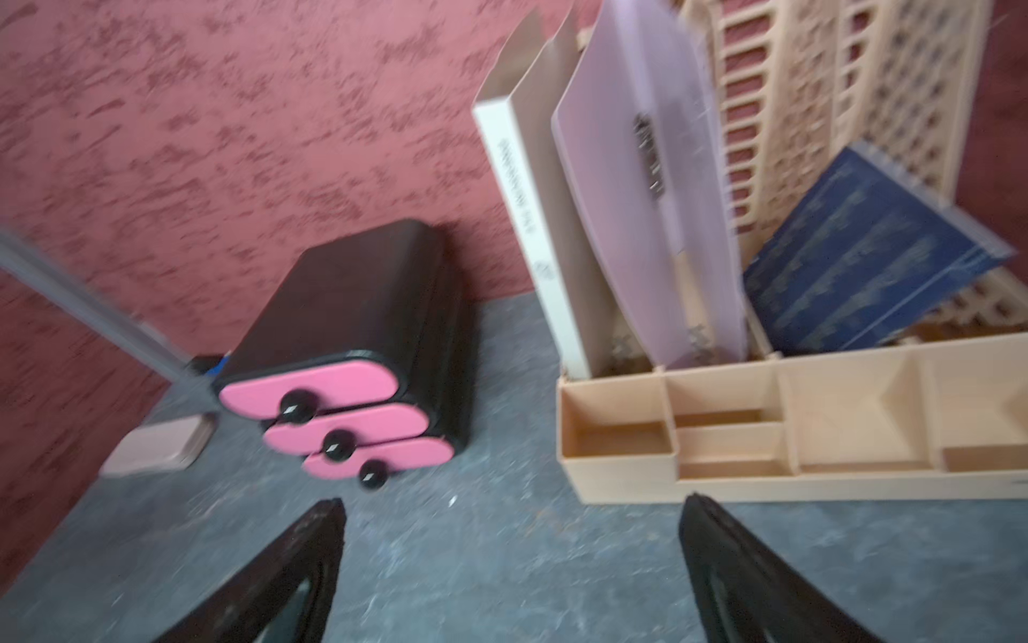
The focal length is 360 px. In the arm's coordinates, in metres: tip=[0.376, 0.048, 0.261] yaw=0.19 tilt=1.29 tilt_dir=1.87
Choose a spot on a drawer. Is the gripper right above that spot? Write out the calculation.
Drawer: pixel (344, 334)
Going straight down, the gripper lands: below the picture
Offset right in the picture ≈ -0.176 m
Offset up in the picture ≈ 0.180 m
Picture right, in the arm's axes = (cos(yaw), sin(yaw)) = (cos(0.19), sin(0.19)) = (0.982, 0.189)
Picture up, in the arm's axes = (-sin(yaw), cos(yaw)) = (-0.189, 0.982)
Move = offset right × picture right + offset up × picture up = -0.176 × (0.982, 0.189) + 0.180 × (-0.189, 0.982) = (-0.207, 0.143) m
Goal = tip + move = (0.376, 0.048) + (-0.207, 0.143) = (0.169, 0.191) m
Length of the move = √((-0.207)² + 0.143²) = 0.252 m
Lined up (within 0.02 m)? 0.252 ≥ 0.02, so no
